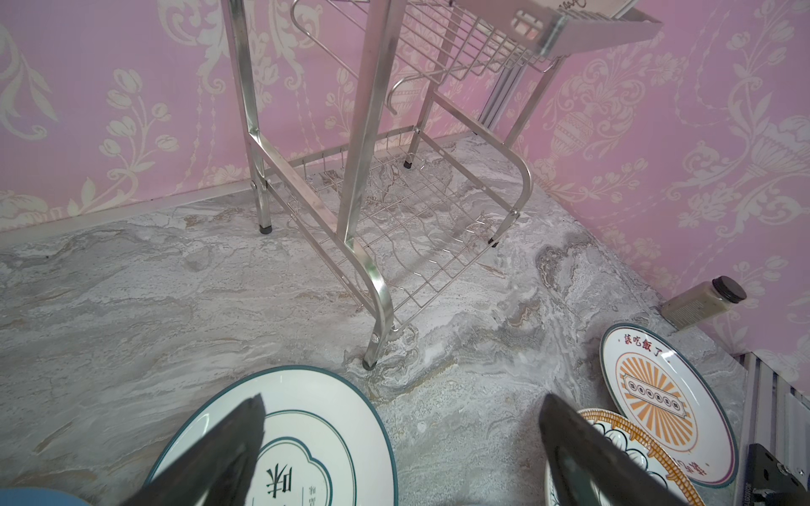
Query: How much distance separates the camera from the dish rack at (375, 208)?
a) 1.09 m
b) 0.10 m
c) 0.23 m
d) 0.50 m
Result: d
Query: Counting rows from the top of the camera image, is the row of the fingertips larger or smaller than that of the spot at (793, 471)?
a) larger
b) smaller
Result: b
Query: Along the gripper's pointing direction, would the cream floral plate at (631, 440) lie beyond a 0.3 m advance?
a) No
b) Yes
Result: a
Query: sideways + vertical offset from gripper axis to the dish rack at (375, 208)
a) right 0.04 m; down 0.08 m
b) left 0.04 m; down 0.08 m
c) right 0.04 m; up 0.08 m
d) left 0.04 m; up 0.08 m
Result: b
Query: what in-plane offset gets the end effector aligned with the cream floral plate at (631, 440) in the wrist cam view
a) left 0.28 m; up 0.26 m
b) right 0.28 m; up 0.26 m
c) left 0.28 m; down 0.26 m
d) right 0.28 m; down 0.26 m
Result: d
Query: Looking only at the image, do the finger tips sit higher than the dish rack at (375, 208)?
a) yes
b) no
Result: b
